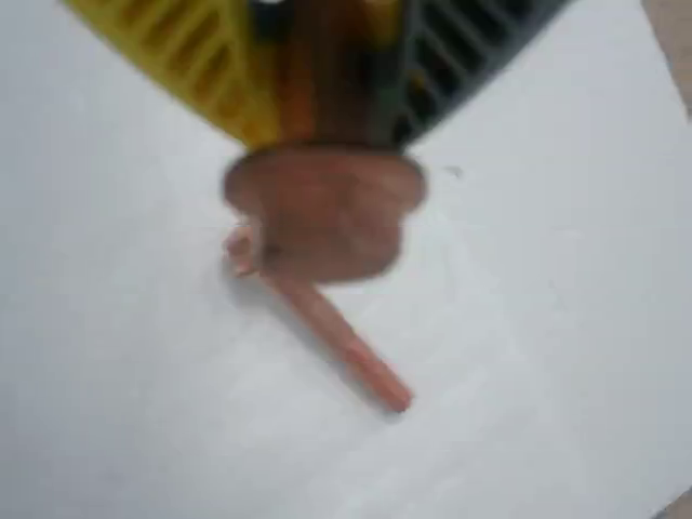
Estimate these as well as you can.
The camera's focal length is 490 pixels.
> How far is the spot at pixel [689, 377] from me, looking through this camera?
9.0 inches
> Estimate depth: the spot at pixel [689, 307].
9.1 inches
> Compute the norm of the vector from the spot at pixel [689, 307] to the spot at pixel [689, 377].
1.3 inches
